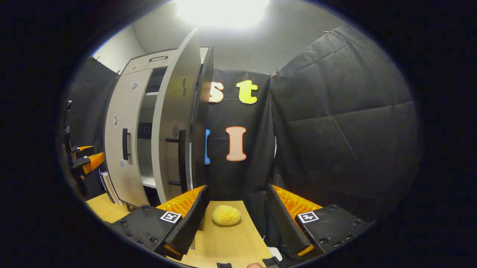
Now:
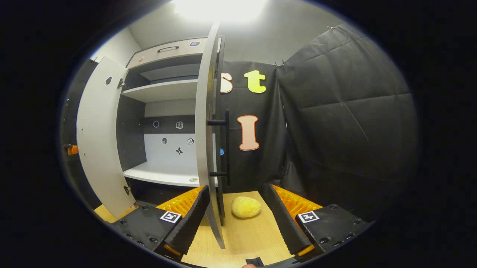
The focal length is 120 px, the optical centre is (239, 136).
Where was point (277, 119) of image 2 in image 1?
[266, 131]
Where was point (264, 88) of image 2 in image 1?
[255, 98]
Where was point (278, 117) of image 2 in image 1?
[268, 128]
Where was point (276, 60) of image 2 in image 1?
[271, 69]
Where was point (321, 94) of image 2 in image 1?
[309, 106]
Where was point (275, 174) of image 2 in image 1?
[262, 185]
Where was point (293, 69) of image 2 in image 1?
[285, 80]
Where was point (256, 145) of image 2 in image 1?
[243, 156]
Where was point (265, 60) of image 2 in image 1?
[260, 69]
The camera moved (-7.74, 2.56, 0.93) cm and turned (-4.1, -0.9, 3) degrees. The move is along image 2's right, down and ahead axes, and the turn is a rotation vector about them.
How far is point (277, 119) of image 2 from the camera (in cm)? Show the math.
In image 1: (266, 131)
Lens distortion: small
Without the rotation = (266, 131) rotated by (4.1, 0.9, -3) degrees = (268, 121)
Parallax in x = 268 - 277 = -9 px, too small to triangulate
Depth by eye ≈ 92.5 cm
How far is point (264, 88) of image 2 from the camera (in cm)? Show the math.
In image 1: (255, 98)
Lens distortion: too large to triangulate
Depth by eye ≈ 91.6 cm
